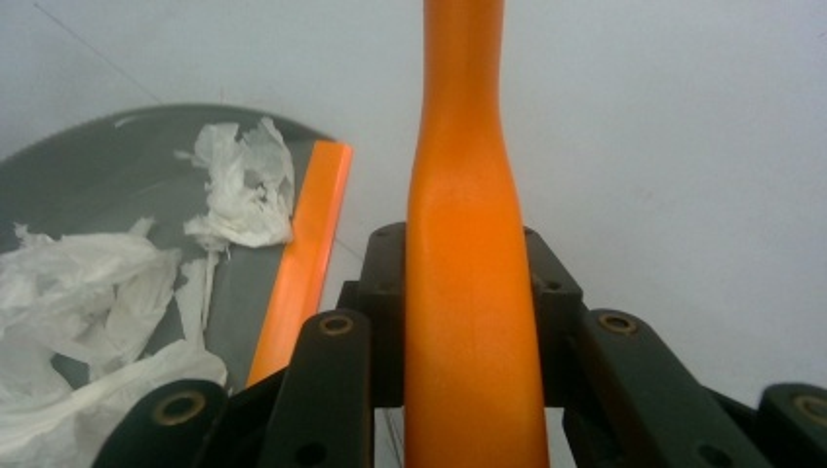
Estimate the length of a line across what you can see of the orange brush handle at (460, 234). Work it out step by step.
Physical size ≈ 2.2 cm
Edge pixels: (408, 234), (521, 234)
Apparent size = 521 - 408 = 113 px
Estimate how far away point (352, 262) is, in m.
0.168
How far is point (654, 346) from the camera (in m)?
0.066
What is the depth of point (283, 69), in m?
0.224
